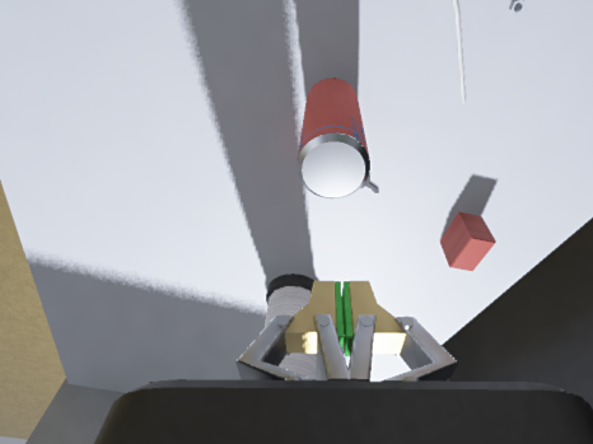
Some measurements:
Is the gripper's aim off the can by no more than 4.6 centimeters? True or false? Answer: true
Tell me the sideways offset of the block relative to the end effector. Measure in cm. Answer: Approximately 16.5 centimeters to the right.
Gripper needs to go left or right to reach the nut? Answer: Confirmed: right.
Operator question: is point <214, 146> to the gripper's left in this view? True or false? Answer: true
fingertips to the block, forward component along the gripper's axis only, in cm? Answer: About 19.6 centimeters, forward only.
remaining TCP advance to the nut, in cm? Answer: Roughly 23.8 centimeters.
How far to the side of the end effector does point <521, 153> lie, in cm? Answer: Roughly 21.5 centimeters to the right.
